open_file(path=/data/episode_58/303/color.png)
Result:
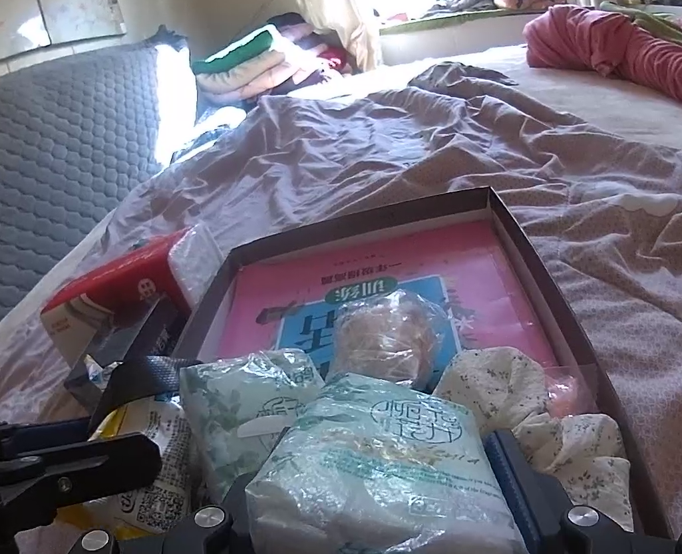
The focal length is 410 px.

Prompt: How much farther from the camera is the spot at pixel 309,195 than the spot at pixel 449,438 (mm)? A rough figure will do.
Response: 427 mm

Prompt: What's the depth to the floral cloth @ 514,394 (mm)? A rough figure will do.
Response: 123 mm

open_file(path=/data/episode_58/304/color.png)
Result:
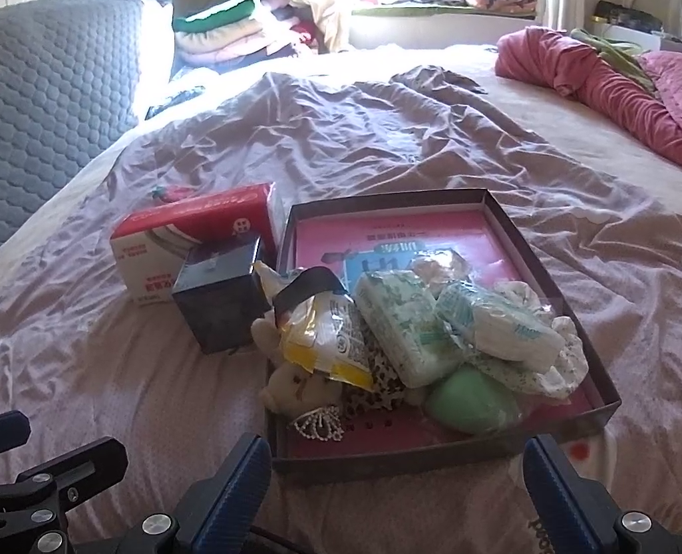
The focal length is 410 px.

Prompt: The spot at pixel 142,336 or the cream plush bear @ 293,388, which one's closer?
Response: The cream plush bear @ 293,388

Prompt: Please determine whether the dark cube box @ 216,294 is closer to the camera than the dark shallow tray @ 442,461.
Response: No

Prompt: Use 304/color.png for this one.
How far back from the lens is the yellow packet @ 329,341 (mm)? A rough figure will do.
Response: 226 mm

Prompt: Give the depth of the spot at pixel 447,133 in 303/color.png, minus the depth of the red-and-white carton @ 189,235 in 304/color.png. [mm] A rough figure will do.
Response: 127 mm

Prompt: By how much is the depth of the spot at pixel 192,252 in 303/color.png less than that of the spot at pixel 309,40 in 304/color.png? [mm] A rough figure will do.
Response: 1899 mm

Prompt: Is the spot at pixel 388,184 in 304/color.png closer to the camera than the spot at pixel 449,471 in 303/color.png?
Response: No

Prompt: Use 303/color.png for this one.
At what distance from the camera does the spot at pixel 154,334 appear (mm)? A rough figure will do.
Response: 247 mm

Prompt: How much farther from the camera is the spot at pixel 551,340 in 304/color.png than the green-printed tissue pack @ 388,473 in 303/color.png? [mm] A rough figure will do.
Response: 114 mm

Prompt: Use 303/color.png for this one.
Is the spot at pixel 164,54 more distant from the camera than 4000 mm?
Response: No

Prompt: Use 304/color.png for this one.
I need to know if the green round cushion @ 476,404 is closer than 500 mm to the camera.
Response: Yes

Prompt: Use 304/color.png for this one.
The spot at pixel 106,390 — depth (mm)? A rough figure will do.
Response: 318 mm

